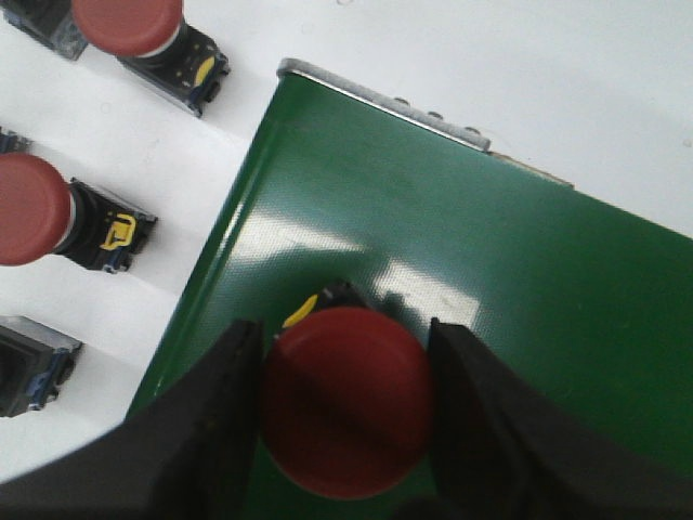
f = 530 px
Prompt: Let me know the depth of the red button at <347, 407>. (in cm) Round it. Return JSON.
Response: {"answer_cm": 11}

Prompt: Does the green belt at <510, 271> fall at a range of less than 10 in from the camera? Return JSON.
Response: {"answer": true}

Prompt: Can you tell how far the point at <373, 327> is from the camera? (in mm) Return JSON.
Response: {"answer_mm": 112}

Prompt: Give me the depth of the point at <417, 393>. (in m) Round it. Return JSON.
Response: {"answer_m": 0.11}

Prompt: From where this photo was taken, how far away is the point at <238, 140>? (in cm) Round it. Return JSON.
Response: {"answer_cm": 25}

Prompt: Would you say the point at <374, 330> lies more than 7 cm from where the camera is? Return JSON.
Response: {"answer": true}

